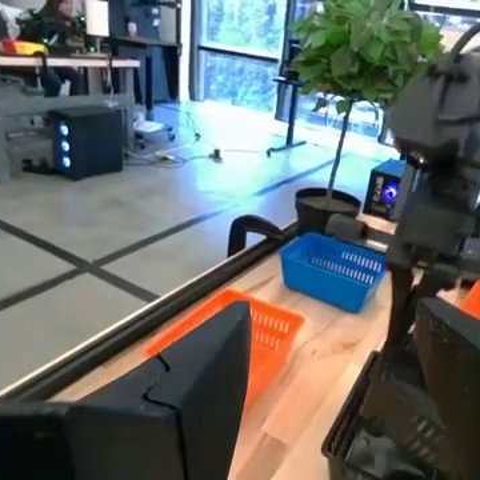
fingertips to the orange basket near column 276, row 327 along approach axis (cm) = 36.1
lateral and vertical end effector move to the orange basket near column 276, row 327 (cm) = 3.2 to the left; 21.7 down
